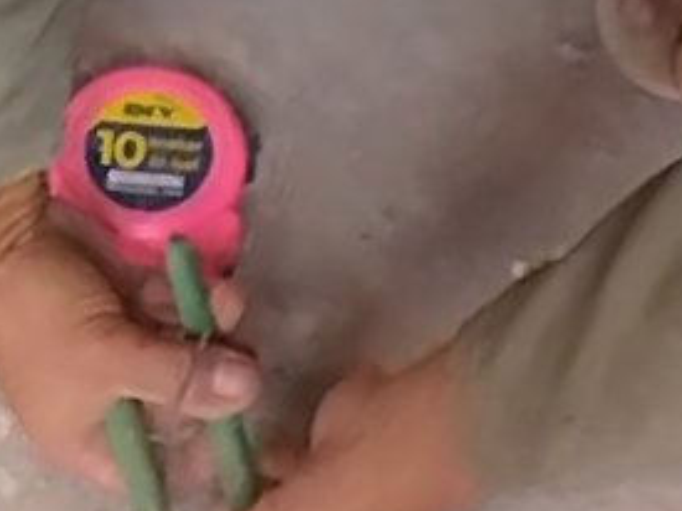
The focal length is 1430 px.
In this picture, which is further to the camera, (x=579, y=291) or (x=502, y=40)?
(x=502, y=40)

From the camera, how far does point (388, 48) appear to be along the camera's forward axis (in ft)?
2.205

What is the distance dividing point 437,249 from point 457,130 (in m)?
0.060

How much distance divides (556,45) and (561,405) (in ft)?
1.067

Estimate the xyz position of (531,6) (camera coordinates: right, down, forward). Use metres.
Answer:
(0.090, -0.118, 0.698)

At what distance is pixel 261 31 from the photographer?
26.80 inches

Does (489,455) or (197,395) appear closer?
(489,455)

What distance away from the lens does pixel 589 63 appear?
26.92 inches

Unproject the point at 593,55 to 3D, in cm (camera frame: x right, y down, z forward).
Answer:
(11.6, -9.2, 68.3)

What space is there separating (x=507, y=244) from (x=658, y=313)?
267 mm

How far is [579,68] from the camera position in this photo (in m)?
0.684

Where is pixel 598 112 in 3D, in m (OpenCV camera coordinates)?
(0.118, -0.066, 0.680)

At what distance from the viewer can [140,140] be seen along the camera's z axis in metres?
0.602

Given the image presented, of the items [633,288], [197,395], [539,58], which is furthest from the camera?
[539,58]

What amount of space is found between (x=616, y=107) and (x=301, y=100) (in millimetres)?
146

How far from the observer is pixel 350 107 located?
0.661 m

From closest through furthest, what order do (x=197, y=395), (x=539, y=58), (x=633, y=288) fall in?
(x=633, y=288), (x=197, y=395), (x=539, y=58)

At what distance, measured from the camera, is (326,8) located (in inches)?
26.71

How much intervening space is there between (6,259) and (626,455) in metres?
0.228

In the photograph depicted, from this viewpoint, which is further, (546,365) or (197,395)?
(197,395)

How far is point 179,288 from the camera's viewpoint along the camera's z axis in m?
0.518

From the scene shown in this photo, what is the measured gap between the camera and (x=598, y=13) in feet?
2.248

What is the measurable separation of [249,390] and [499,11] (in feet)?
0.914
